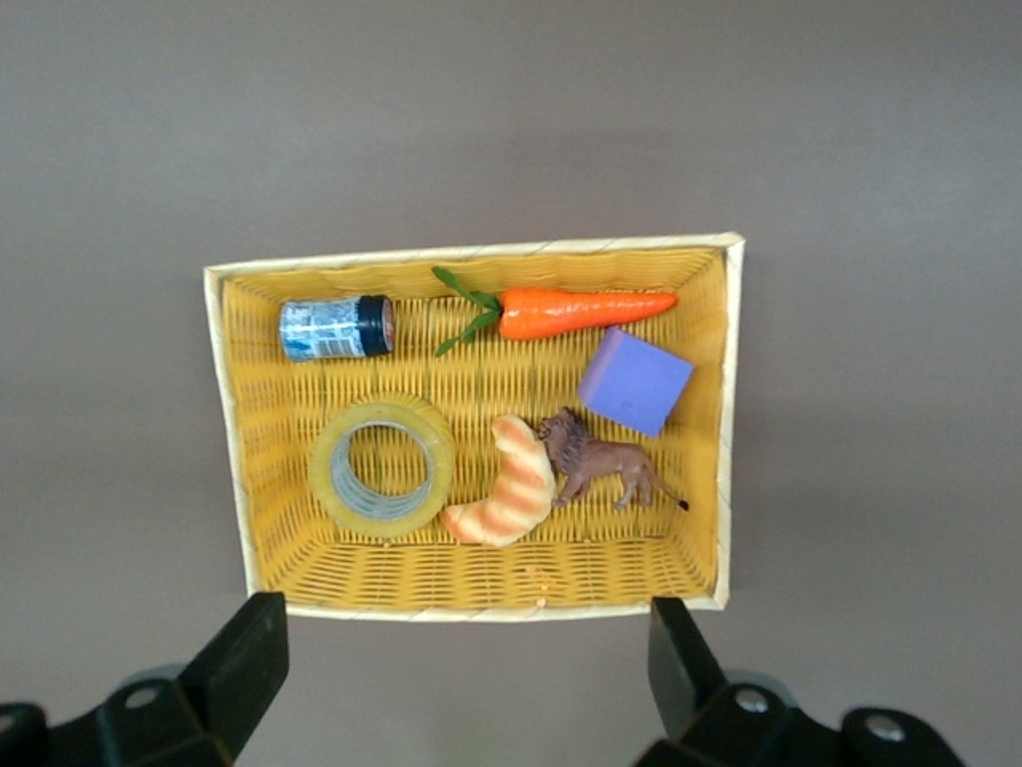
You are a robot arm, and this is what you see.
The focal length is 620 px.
Q: The jar — how long is it, in inches?
A: 3.3
Q: Would you mind estimating how wide the jar is, in inches?
A: 1.7
